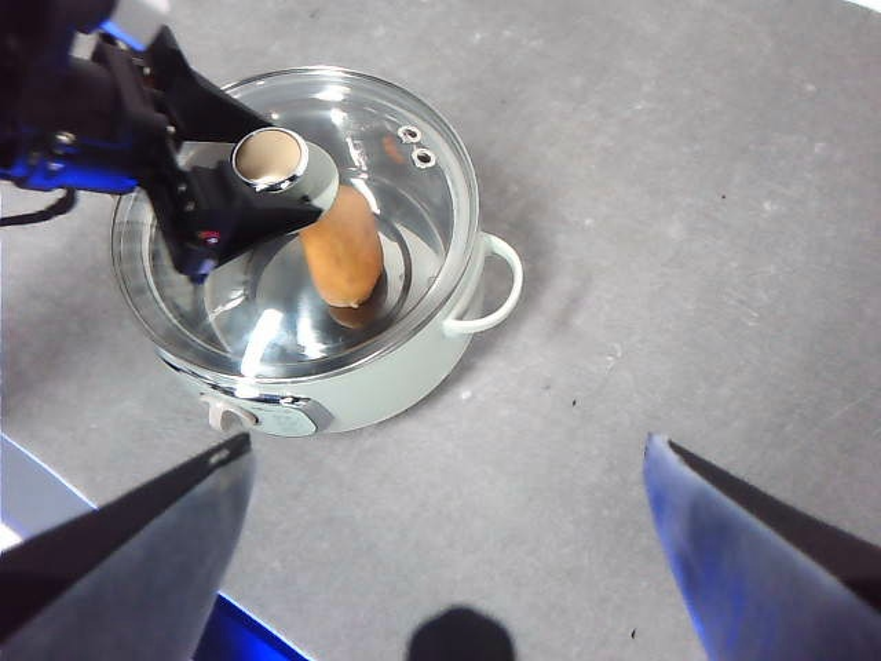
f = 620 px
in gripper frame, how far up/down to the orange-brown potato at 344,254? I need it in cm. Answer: down by 3.5
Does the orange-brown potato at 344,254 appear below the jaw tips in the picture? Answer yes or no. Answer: no
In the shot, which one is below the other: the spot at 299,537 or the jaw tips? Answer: the spot at 299,537
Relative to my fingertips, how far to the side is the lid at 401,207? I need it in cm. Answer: left by 3.8
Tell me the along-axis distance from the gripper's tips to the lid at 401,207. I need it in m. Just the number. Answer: 0.367
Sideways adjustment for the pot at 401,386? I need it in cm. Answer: left by 3.3
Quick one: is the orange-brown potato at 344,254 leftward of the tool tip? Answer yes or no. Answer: yes
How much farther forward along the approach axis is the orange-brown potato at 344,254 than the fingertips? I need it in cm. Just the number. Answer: 30.3
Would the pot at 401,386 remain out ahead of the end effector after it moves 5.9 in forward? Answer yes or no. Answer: yes
